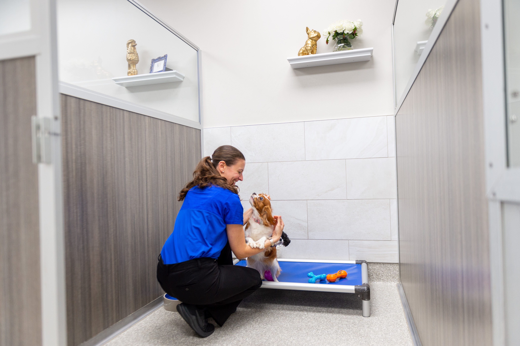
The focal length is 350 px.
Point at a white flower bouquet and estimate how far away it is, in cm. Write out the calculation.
Position in the image: (344, 29)
Edges: (323, 34), (362, 25)
Span in pixels = √((362 - 323)² + (34 - 25)²) = 40 px
Actual span ≈ 29.8 cm
Depth = focal length × actual span / span in pixels = 350 × 29.8 / 40 = 260.8 cm
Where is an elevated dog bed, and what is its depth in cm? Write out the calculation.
Position in the image: (321, 267)
Edges: (233, 263), (367, 284)
Span in pixels = √((367 - 233)² + (284 - 263)²) = 136 px
Actual span ≈ 91.7 cm
Depth = focal length × actual span / span in pixels = 350 × 91.7 / 136 = 236.0 cm
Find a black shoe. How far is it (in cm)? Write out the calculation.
Position in the image: (195, 319)
Edges: (178, 304), (210, 334)
Span in pixels = √((210 - 178)² + (334 - 304)²) = 44 px
Actual span ≈ 24.8 cm
Depth = focal length × actual span / span in pixels = 350 × 24.8 / 44 = 197.3 cm
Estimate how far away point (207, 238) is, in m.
1.962
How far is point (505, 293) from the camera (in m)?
0.924
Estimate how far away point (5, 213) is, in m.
1.184
